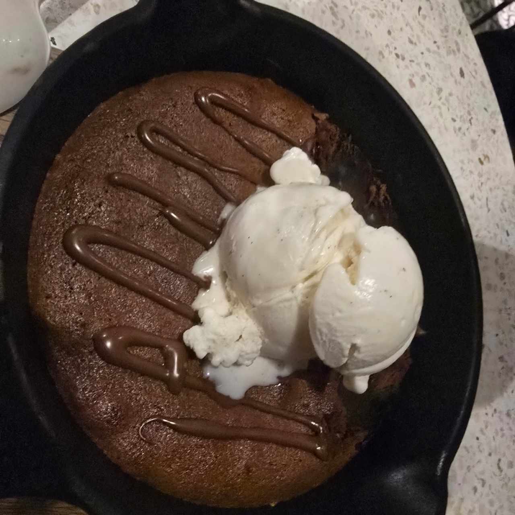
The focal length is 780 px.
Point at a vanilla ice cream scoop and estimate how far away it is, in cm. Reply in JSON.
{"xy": [303, 286], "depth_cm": 26.2}
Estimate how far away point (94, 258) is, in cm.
25.9
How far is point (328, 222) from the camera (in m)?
0.260
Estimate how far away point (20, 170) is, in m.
0.247
